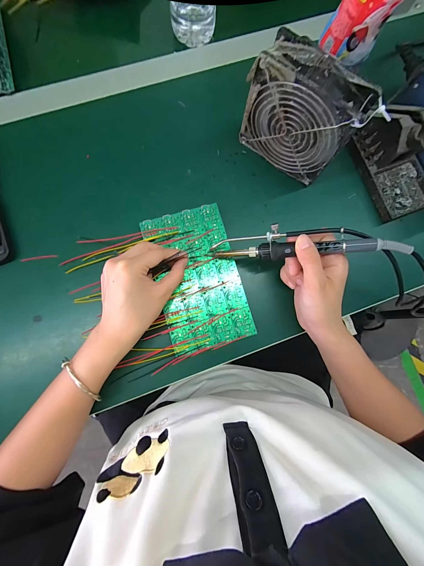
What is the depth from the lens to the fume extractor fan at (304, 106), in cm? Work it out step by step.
Edge pixels: (274, 42), (388, 121)
Real span across the line of sight ~ 16.3 cm
Apparent span = sqrt((388 - 274)**2 + (121 - 42)**2) = 139 px
Focal length ~ 250 px
Depth = focal length * real span / apparent span = 250 * 16.3 / 139 = 29.3 cm
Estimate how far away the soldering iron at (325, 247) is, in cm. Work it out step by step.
Edge pixels: (209, 254), (409, 245)
Real span across the line of sight ~ 22.2 cm
Apparent span = sqrt((409 - 209)**2 + (254 - 245)**2) = 200 px
Depth = focal length * real span / apparent span = 250 * 22.2 / 200 = 27.8 cm
